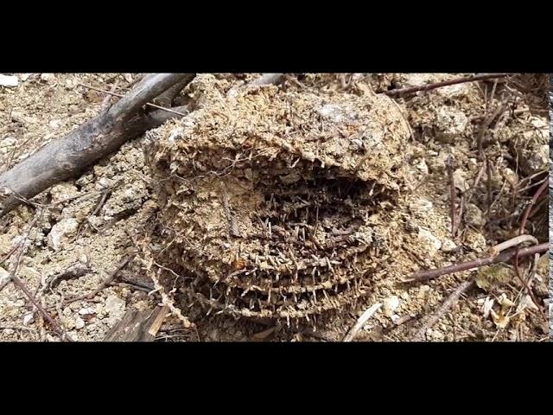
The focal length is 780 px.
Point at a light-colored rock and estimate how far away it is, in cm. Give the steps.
Position in the image: (449, 124)
Endpoints: (446, 142), (454, 108)
Size in the image = √((454 − 446)² + (142 − 108)²) = 35 px
Physical size ≈ 3.4 cm
Distance = focal length × physical size / size in the image = 780 × 3.4 / 35 = 75.8 cm
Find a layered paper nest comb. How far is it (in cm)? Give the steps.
Position in the image: (277, 198)
Endpoints: (166, 265), (404, 123)
Size in the image = √((404 − 166)² + (265 − 123)²) = 277 px
Physical size ≈ 20.9 cm
Distance = focal length × physical size / size in the image = 780 × 20.9 / 277 = 58.9 cm
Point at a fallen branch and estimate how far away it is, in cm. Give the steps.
Position in the image: (476, 263)
Endpoints: (402, 280), (549, 244)
Size in the image = √((549 − 402)² + (280 − 244)²) = 151 px
Physical size ≈ 13.3 cm
Distance = focal length × physical size / size in the image = 780 × 13.3 / 151 = 68.7 cm
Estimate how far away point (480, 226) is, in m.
0.727
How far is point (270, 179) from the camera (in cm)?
59.0
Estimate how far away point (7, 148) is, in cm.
74.9
